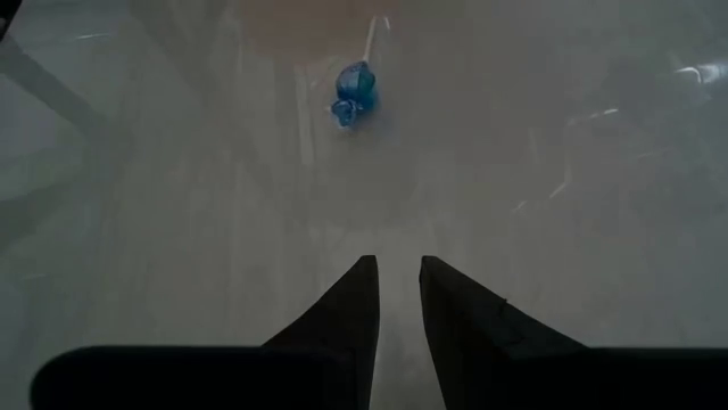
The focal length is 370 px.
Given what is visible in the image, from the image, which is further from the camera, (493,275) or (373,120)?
(373,120)

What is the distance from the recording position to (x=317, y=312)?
70mm

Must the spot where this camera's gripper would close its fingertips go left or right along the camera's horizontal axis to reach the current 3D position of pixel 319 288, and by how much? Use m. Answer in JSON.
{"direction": "left", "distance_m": 0.029}

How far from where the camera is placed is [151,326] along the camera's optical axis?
0.144 meters

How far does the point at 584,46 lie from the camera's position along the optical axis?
182mm

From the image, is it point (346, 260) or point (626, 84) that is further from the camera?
point (626, 84)

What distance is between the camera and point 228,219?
0.164m

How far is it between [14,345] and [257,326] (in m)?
0.104

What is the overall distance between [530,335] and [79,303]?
0.175 metres

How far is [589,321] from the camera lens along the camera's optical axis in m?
0.121

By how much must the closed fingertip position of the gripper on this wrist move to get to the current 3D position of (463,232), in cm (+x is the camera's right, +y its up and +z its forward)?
(2.7, 0.9, 3.4)

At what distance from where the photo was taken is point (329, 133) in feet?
0.588

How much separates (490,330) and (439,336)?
2.3 cm

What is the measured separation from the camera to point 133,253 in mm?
162

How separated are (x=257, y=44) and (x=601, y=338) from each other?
22.6 cm

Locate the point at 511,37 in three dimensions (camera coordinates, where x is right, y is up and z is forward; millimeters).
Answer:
(76, 90, 194)

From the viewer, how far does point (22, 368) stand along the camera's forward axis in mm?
144

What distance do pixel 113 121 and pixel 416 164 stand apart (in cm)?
17.7

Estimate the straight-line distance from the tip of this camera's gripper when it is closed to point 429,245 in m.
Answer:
0.037

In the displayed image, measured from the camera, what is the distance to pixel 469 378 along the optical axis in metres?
0.068

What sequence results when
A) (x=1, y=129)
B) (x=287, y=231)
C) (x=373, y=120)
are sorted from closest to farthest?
(x=287, y=231)
(x=373, y=120)
(x=1, y=129)

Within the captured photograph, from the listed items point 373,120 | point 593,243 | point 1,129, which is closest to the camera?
point 593,243

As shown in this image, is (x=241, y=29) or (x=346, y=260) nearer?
(x=346, y=260)

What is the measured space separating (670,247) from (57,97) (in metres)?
0.328

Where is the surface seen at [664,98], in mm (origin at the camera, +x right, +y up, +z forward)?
(130, 47, 159)

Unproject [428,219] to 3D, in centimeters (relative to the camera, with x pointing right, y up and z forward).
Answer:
(2.4, -0.5, 14.9)

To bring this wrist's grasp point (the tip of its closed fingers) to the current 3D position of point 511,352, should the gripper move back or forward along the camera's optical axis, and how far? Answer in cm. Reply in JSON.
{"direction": "back", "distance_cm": 5.4}
